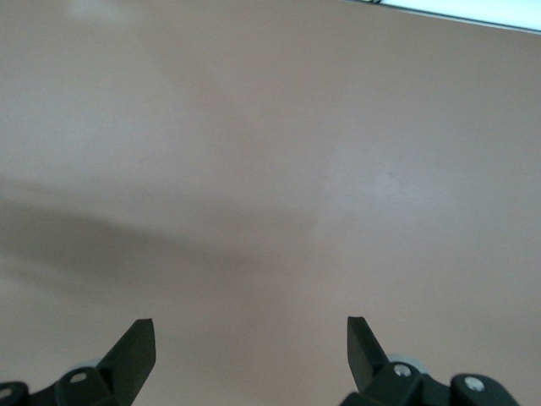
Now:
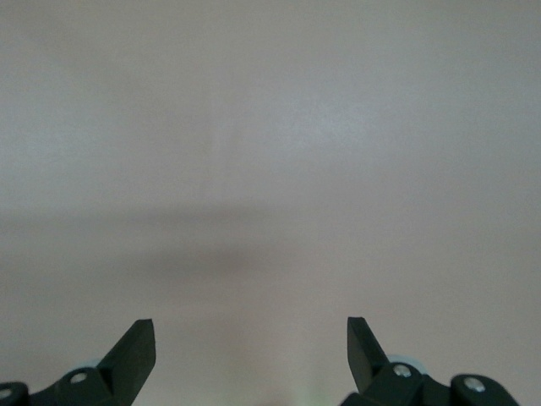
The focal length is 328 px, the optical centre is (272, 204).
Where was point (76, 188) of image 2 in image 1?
[154, 230]
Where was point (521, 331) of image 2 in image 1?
out of view
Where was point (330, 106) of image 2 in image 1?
[467, 219]
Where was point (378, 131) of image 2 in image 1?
[519, 262]
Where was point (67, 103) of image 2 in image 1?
[173, 139]
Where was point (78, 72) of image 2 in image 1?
[195, 110]
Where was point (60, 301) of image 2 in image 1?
[98, 346]
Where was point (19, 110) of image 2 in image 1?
[123, 134]
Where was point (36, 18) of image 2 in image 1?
[171, 48]
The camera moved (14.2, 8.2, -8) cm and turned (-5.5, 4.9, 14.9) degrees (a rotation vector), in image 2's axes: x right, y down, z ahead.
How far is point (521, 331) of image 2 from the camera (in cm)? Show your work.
Match in image 1: out of view, so can't triangulate
Estimated depth ≈ 66.3 cm
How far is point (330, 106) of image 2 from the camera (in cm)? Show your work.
Match in image 1: (467, 219)
Lens distortion: small
Without the rotation = (467, 219) rotated by (5.5, -4.9, -14.9) degrees = (426, 143)
Disparity in x = 426 − 330 = 96 px
Pixels from centre = 426 − 272 = 154 px
Depth = (focal length × move right − pixels from centre × move ahead) ÷ disparity = (328 × 14.2 − 154 × (-8)) ÷ 96 = (4657.6 − (-1232)) ÷ 96 = 5889.6 ÷ 96 = 61.4 cm
